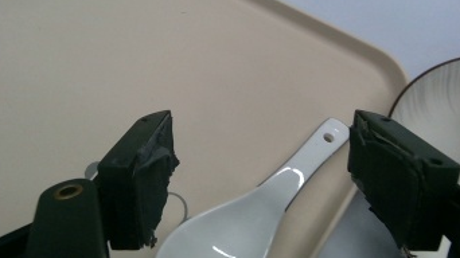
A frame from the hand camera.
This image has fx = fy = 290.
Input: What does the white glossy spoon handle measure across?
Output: 0.014 m.
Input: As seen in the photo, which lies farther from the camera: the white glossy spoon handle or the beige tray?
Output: The beige tray.
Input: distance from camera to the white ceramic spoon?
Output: 0.138 m.
